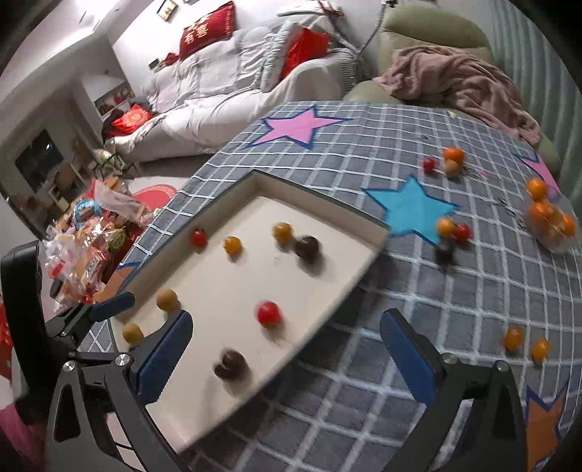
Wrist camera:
(1) Range to the surface at (278, 332), in mm?
Solution: Its depth is about 191 millimetres.
(2) From this vantage point, how far off is the surface at (168, 72), in mm?
Solution: Close to 1561 millimetres.
(3) please estimate depth for the surface at (142, 177)
(in mm)
Solution: The depth is 2001 millimetres.
(4) Work out which of the surface at (359, 230) and the surface at (175, 227) is closer to the camera.
Solution: The surface at (359, 230) is closer.
